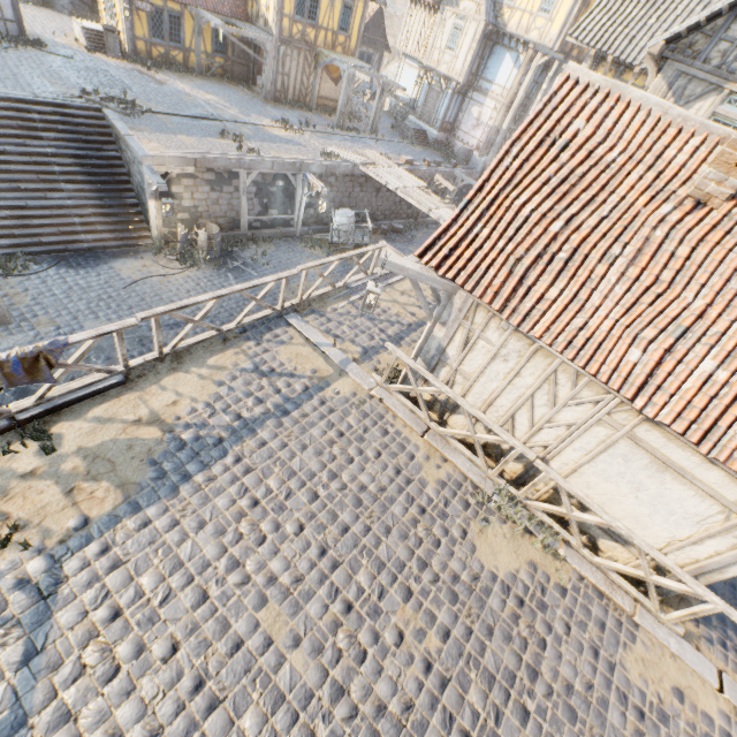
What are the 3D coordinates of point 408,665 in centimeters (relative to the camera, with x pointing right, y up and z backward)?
(52, -389, -484)

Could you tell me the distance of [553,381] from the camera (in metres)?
5.99

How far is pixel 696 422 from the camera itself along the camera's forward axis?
5.07 metres

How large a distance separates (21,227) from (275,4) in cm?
1724

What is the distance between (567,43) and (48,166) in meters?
25.6

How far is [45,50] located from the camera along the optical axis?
1664 centimetres

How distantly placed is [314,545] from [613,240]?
21.5ft

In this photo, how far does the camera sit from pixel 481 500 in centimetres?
671

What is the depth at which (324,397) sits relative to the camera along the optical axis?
753 cm

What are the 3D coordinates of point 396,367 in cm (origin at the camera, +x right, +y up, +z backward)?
(66, 1, -861)

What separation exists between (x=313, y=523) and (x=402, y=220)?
21138mm

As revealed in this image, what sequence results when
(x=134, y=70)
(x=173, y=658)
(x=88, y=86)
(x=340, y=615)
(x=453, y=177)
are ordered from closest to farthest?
(x=173, y=658) < (x=340, y=615) < (x=88, y=86) < (x=134, y=70) < (x=453, y=177)

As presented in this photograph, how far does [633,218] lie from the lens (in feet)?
18.9

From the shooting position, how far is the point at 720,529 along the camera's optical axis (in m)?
5.35

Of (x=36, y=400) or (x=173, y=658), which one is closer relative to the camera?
(x=173, y=658)

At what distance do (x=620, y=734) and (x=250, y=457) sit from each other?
652 cm

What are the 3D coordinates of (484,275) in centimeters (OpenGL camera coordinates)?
(192, 154, -612)

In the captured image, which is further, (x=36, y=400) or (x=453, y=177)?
(x=453, y=177)

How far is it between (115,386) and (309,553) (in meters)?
4.29

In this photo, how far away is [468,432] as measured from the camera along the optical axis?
7.21 meters

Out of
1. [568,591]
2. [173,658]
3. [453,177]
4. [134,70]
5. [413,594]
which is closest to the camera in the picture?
[173,658]

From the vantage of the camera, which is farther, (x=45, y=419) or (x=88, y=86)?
(x=88, y=86)

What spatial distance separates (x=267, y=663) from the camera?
443cm
